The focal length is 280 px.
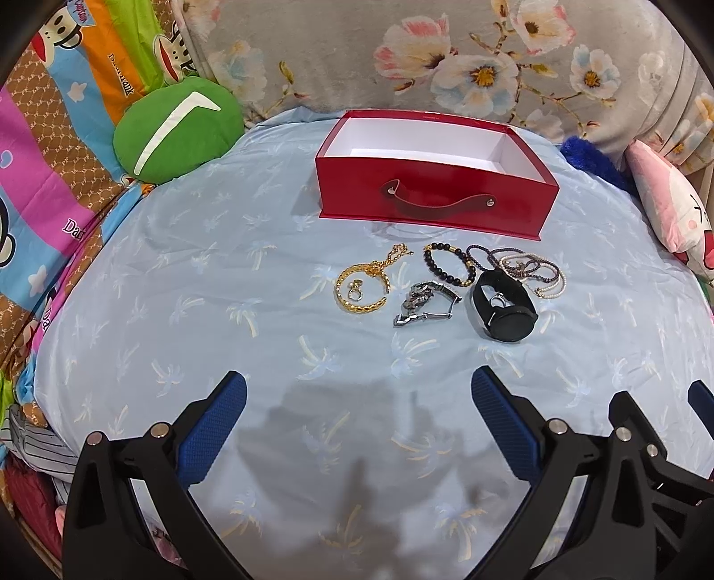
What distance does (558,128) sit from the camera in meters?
0.494

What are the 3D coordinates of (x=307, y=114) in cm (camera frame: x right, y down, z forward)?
(-12.8, -45.9, 60.5)

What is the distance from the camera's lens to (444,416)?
0.205m

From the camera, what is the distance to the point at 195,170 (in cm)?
54.1

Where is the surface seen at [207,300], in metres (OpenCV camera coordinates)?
(-0.177, 0.012, 0.291)

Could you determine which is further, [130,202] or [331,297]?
[130,202]

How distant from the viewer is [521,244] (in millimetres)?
329

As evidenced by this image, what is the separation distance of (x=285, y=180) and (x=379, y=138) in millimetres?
207

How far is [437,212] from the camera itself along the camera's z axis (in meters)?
0.300

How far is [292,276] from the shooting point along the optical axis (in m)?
0.307

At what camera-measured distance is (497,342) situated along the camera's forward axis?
24.3 centimetres

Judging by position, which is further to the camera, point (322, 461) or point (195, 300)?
point (195, 300)

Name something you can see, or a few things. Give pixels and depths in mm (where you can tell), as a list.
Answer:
- box (434, 196): 323 mm
- chain bangle (362, 286)
- bedsheet (223, 290): 299 mm
- green cushion (179, 130): 480 mm
- bed (188, 286): 306 mm
- floral blanket (401, 49)

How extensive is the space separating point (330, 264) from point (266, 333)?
109mm

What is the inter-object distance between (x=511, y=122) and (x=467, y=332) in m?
0.649

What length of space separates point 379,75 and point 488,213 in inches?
18.28

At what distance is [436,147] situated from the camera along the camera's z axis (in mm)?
485

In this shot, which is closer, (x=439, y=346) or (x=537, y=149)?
(x=439, y=346)
